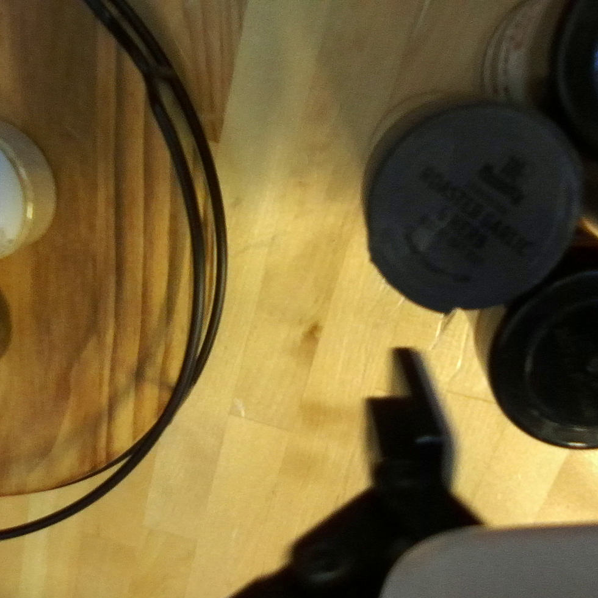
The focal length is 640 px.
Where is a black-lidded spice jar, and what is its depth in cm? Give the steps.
Position in the image: (473, 188)
Edge pixels: (366, 218), (580, 193)
Apparent span = √((580 − 366)² + (218 − 193)²) = 215 px
Actual span ≈ 4.1 cm
Depth = focal length × actual span / apparent span = 640 × 4.1 / 215 = 12.2 cm
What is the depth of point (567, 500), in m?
0.27
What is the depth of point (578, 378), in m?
0.14
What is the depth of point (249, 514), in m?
0.30
